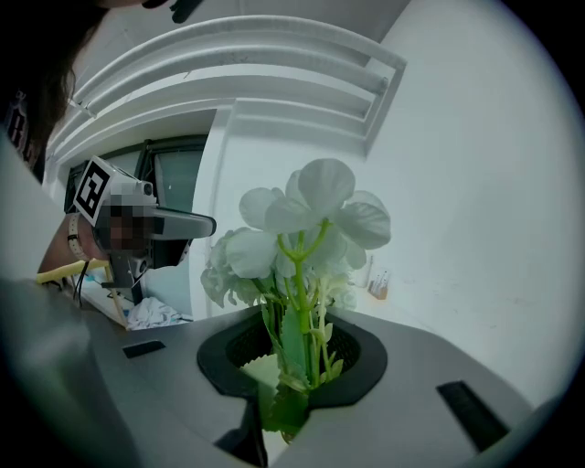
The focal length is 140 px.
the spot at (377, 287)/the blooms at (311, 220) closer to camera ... The blooms at (311, 220)
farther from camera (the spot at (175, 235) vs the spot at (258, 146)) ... The spot at (258, 146)
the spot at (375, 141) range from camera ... 69.1 cm
